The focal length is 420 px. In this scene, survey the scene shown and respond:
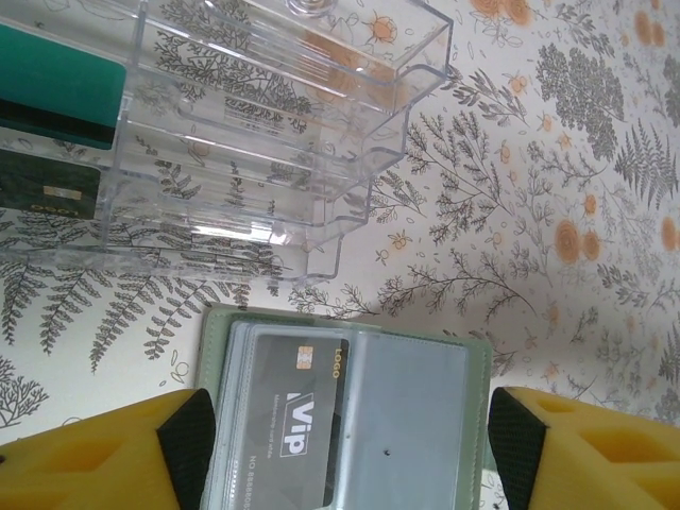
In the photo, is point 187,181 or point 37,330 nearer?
point 37,330

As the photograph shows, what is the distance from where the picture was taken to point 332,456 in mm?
219

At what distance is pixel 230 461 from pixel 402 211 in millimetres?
169

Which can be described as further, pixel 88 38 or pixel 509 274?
pixel 509 274

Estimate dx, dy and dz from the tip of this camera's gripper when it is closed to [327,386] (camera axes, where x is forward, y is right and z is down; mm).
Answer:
(126, -10, 35)

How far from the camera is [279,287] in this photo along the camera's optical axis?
0.708ft

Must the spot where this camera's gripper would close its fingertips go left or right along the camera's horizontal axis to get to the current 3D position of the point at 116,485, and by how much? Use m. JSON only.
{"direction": "left", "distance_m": 0.034}

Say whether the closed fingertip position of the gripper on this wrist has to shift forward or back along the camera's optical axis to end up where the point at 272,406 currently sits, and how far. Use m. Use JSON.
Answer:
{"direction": "forward", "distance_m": 0.110}

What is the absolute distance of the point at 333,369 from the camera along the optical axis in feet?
0.73

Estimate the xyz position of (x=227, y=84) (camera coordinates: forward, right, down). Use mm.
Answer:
(206, -58, -86)

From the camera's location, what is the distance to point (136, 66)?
184mm

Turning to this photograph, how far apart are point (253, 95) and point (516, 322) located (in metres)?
0.25

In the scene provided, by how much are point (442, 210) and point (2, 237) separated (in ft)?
0.77

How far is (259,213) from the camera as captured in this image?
21.2 centimetres

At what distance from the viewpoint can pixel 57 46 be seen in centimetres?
10.4

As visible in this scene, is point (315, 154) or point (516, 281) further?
point (516, 281)

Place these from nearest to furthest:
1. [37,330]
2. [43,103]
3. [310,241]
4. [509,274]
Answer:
[43,103] → [37,330] → [310,241] → [509,274]

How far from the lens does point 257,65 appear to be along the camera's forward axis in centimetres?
21.5

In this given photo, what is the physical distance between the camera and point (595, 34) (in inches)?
16.11

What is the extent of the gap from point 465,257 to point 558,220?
0.12 meters

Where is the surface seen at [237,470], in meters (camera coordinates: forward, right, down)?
(0.195, -0.050, 0.102)

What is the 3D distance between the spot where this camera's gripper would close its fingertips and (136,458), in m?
0.05

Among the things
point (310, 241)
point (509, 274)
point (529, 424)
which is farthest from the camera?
point (509, 274)

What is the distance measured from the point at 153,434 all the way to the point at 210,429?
25 millimetres

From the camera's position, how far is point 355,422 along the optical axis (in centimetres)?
22.8

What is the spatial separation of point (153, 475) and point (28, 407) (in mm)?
129

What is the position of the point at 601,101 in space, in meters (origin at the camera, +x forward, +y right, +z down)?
(0.410, 0.258, -0.154)
